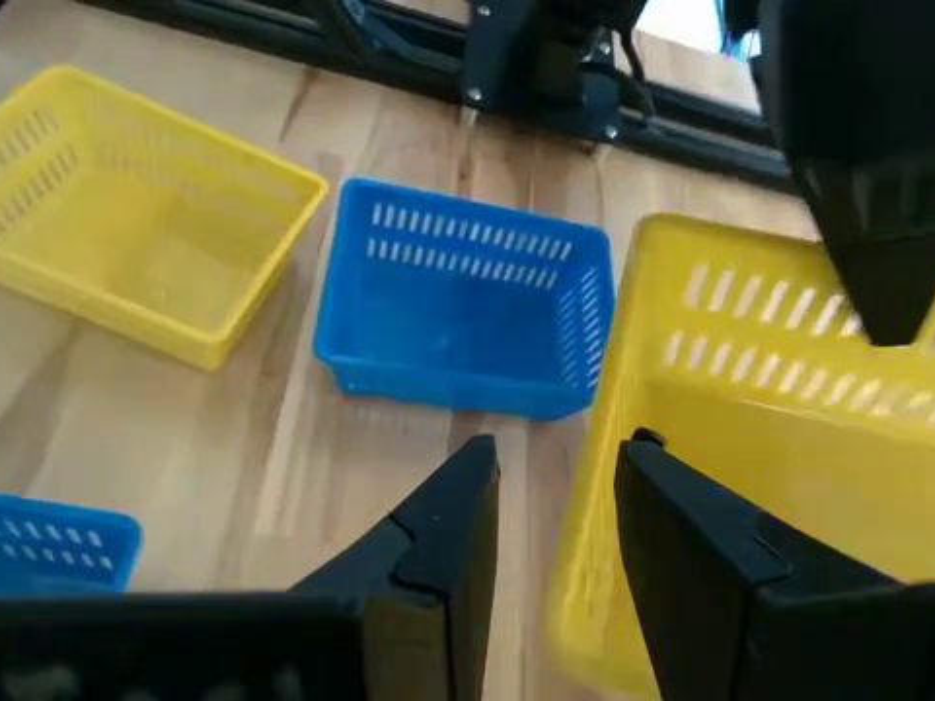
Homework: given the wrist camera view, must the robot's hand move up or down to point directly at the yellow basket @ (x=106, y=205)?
up

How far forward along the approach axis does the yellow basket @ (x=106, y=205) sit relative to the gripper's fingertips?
approx. 25.9 centimetres

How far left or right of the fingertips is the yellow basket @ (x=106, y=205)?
left 23.0 centimetres

